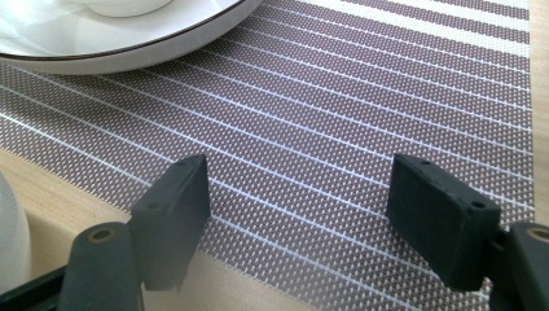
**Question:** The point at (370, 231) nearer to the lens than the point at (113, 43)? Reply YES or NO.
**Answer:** YES

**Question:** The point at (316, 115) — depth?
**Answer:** approx. 129 millimetres

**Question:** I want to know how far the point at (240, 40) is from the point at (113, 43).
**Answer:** approx. 66 millimetres

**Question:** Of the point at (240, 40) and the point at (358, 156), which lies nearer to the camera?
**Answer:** the point at (358, 156)

